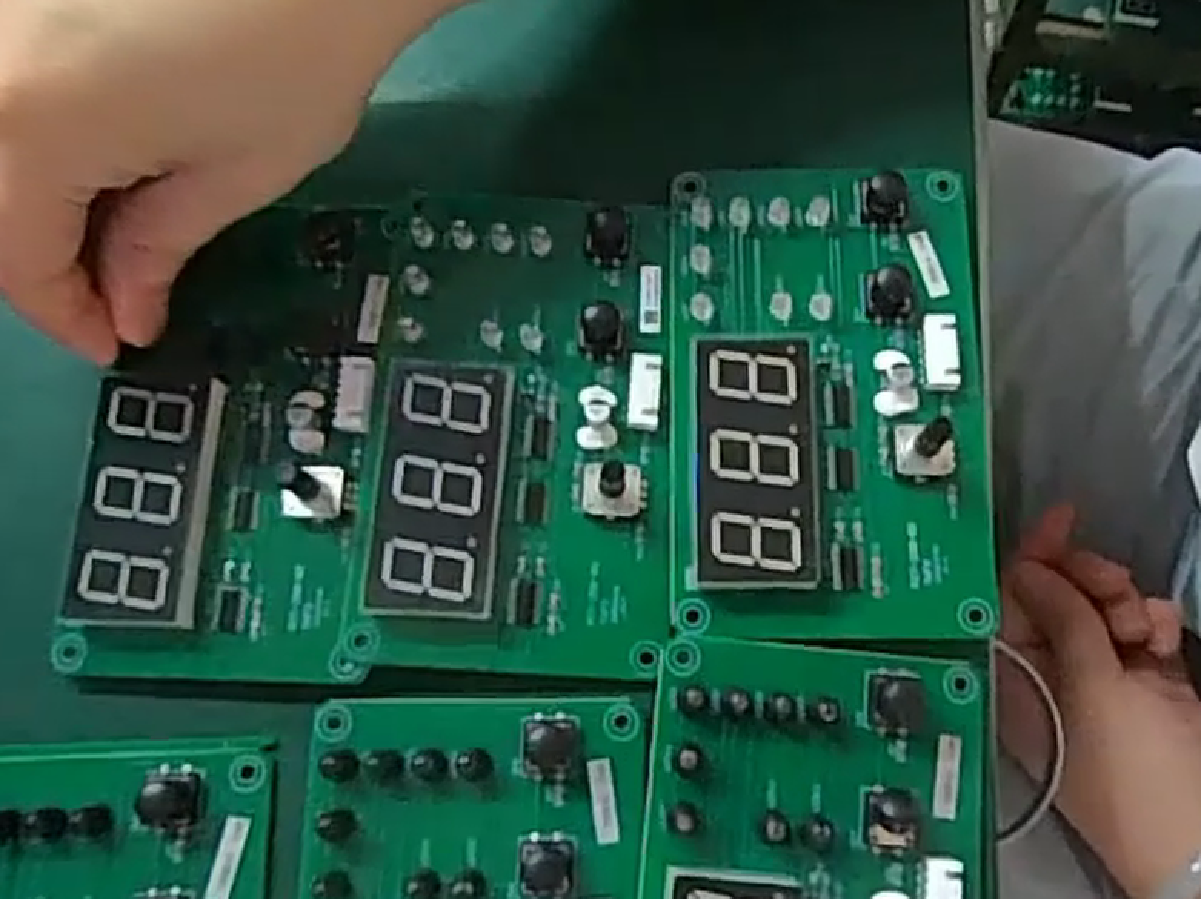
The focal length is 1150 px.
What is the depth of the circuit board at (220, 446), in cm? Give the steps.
Edges: (258, 213), (228, 680)
Actual size ≈ 11.4 cm
Apparent size = √((258 - 228)² + (680 - 213)²) = 468 px
Distance from the camera = focal length × actual size / apparent size = 1150 × 11.4 / 468 = 28.0 cm
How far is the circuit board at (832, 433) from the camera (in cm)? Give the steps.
Edges: (832, 169), (832, 639)
Actual size ≈ 11.5 cm
Apparent size = 639 - 169 = 470 px
Distance from the camera = focal length × actual size / apparent size = 1150 × 11.5 / 470 = 28.1 cm
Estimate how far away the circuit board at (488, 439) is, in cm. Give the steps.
Edges: (513, 200), (513, 675)
Actual size ≈ 11.5 cm
Apparent size = 675 - 200 = 475 px
Distance from the camera = focal length × actual size / apparent size = 1150 × 11.5 / 475 = 27.8 cm
